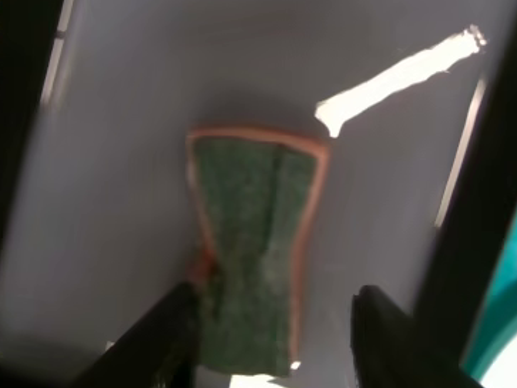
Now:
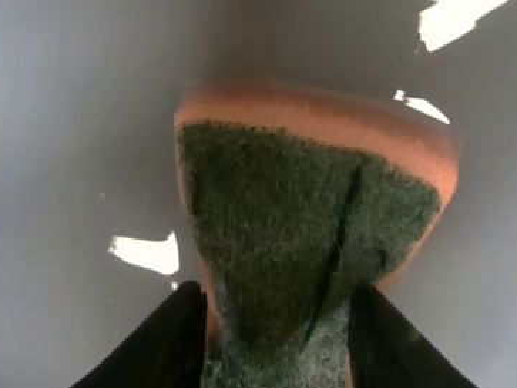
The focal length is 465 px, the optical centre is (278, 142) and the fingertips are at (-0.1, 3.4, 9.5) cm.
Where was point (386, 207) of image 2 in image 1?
[296, 170]
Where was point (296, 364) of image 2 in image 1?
[260, 267]
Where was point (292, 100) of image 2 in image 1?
[247, 126]
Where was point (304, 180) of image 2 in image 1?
[257, 160]
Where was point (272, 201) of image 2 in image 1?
[238, 169]
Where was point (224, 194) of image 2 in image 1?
[215, 168]
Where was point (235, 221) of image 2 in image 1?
[220, 181]
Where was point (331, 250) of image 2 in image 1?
[271, 193]
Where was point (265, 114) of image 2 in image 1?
[234, 131]
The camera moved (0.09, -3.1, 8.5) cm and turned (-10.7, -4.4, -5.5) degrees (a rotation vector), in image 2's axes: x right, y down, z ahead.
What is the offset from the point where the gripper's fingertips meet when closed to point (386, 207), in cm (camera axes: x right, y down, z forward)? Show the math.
Same point in image 1: (296, 170)
Lens distortion: small
With the camera's turn undone = (296, 170) rotated by (10.7, 4.4, 5.5) degrees = (334, 86)
Parallax in y = 86 - 207 = -121 px
Pixels from centre = 86 - 142 = -56 px
Depth = (focal length * move down - pixels from centre * move ahead) / parallax = (465 * (-3.1) - (-56) * 8.5) / (-121) = (-1441.5 - (-476)) / (-121) = -965.5 / (-121) = 8.0 cm
Right of the camera = (x - centre x) * depth / focal length = (386 - 278) * 8.0 / 465 = 1.9 cm
Down from the camera = (y - centre y) * depth / focal length = (207 - 142) * 8.0 / 465 = 1.1 cm
Offset = (right, down, depth) - fingertips = (1.9, 1.1, 8.0) - (-0.1, 3.4, 9.5) = (2.0, -2.3, -1.5) cm
Is that point where the fingertips would close? no
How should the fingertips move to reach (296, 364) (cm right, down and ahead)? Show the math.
Same point in image 1: (260, 267)
Lens distortion: small
With the camera's turn undone = (260, 267) rotated by (10.7, 4.4, 5.5) degrees = (288, 177)
Parallax in y = 177 - 364 = -187 px
Pixels from centre = 177 - 142 = 35 px
Depth = (focal length * move down - pixels from centre * move ahead) / parallax = (465 * (-3.1) - 35 * 8.5) / (-187) = (-1441.5 - 297.5) / (-187) = -1739 / (-187) = 9.3 cm
Right of the camera = (x - centre x) * depth / focal length = (296 - 278) * 9.3 / 465 = 0.4 cm
Down from the camera = (y - centre y) * depth / focal length = (364 - 142) * 9.3 / 465 = 4.4 cm
Offset = (right, down, depth) - fingertips = (0.4, 4.4, 9.3) - (-0.1, 3.4, 9.5) = (0.5, 1.0, -0.2) cm
Is that point where the fingertips would close? yes
